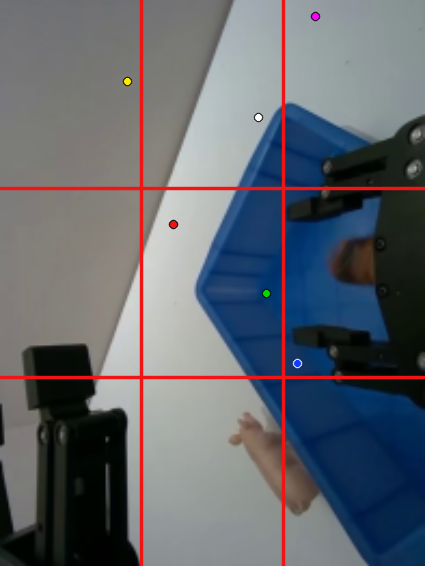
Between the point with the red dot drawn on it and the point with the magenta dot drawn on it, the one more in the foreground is the point with the magenta dot drawn on it.
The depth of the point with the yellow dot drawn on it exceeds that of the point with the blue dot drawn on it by 5.1 in.
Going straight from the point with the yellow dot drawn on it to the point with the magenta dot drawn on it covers 8.7 in.
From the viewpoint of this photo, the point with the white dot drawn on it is 14.7 in away.
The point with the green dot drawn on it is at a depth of 13.7 in.
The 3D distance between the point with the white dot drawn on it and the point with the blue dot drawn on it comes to 10.2 in.
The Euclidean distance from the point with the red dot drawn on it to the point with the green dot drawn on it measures 8.3 in.
